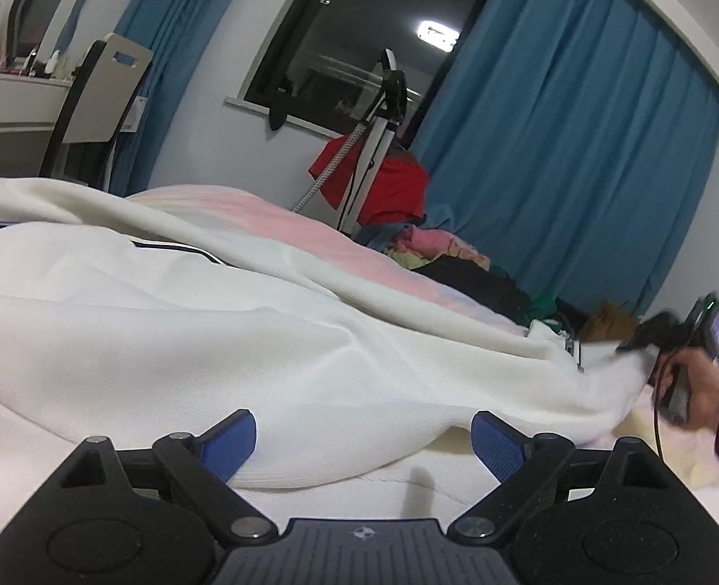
What is the distance between the camera and the chair in m? Format: JSON
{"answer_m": 0.97}
How far away does the spot at pixel 206,198 sit from the point where this was shot in m? Format: JSON
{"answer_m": 0.51}
Is the spot at pixel 271,52 nearer the camera than the red cloth, or is it the reverse? Format: JSON
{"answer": "red cloth"}
